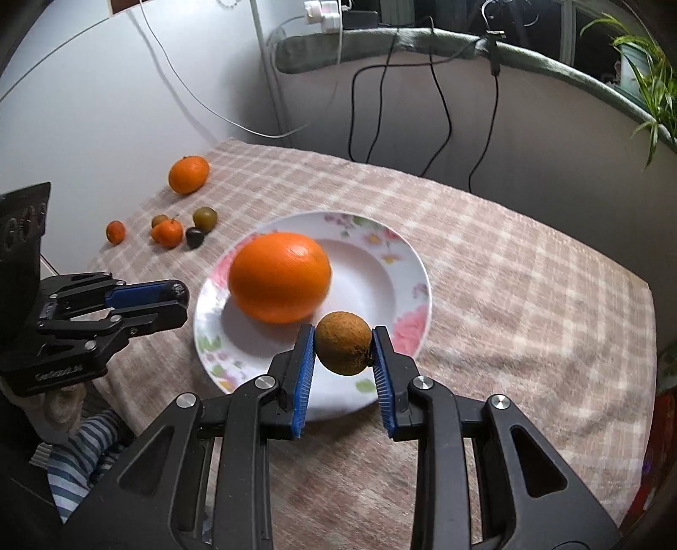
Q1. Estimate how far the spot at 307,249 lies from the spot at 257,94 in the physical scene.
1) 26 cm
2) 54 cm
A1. 2) 54 cm

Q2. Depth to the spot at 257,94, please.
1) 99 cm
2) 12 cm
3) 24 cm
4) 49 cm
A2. 4) 49 cm

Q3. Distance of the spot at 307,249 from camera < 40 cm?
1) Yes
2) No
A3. 1) Yes

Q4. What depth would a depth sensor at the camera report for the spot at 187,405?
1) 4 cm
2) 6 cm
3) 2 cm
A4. 2) 6 cm

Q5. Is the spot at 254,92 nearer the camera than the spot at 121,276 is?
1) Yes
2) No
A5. 2) No

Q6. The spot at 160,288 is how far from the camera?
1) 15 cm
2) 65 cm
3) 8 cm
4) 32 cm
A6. 1) 15 cm

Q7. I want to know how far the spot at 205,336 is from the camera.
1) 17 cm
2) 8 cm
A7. 1) 17 cm

